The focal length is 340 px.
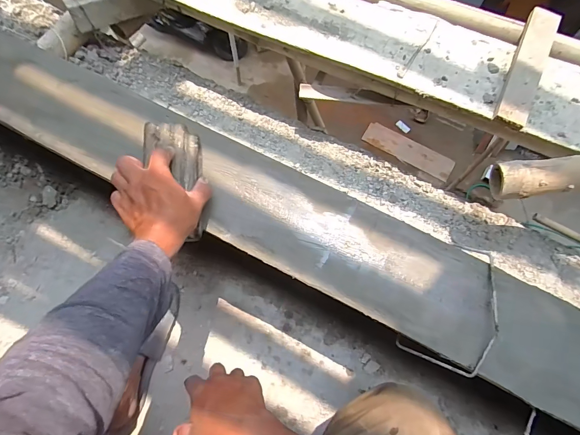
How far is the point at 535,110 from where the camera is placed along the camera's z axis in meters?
0.588

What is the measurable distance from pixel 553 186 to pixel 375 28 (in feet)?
1.400

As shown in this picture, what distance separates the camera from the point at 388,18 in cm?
65.7

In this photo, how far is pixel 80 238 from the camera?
75.1 cm

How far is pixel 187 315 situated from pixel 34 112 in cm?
43.4

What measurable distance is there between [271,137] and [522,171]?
0.503 metres

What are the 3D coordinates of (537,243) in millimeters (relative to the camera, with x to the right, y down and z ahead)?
(527, 55, 691)

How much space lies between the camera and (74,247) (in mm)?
750

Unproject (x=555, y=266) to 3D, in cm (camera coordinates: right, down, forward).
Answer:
(54.5, 10.1, 66.2)

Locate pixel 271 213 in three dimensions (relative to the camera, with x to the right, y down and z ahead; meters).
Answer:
(-0.026, -0.005, 0.497)

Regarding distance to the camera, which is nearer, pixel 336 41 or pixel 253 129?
pixel 336 41

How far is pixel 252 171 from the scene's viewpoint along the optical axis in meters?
0.521

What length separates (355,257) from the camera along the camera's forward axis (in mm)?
475

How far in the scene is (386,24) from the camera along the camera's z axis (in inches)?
25.73

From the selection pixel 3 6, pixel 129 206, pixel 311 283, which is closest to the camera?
pixel 129 206

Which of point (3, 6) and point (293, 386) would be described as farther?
point (3, 6)

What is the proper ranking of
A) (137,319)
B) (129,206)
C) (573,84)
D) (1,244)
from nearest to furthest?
(137,319)
(129,206)
(573,84)
(1,244)

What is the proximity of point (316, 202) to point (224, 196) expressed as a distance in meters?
0.137

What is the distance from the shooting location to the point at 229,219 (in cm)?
50.1

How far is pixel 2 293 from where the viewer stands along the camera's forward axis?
0.729 m

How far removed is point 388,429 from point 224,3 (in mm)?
777

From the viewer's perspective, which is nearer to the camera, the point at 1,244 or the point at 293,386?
the point at 293,386

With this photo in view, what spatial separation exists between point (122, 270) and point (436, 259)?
394 mm
